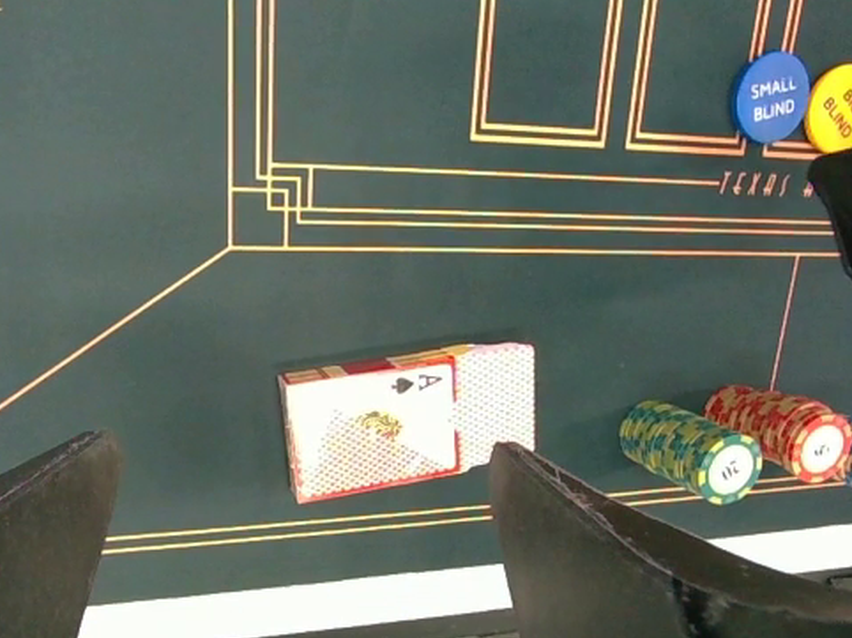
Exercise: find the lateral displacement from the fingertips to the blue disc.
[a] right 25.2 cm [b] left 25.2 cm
a
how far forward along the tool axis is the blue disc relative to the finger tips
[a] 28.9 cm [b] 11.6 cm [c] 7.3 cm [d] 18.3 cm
a
